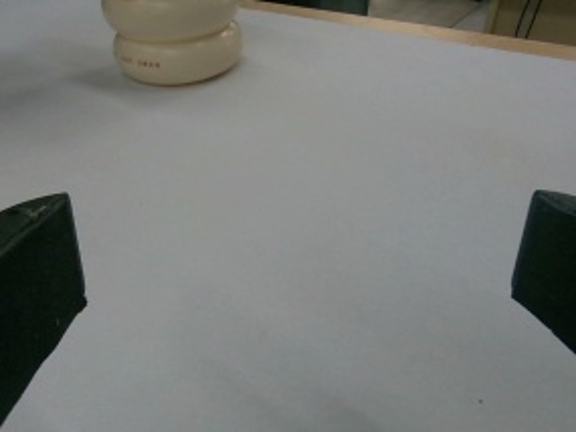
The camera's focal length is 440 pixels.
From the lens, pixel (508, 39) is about 447 millimeters away.
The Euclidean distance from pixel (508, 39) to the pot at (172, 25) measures 337 millimeters.
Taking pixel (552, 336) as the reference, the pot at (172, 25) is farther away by 139 millimeters.
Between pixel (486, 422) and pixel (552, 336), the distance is 45 millimeters.
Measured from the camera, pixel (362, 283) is 179 millimeters away.
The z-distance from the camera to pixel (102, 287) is 179 millimeters.
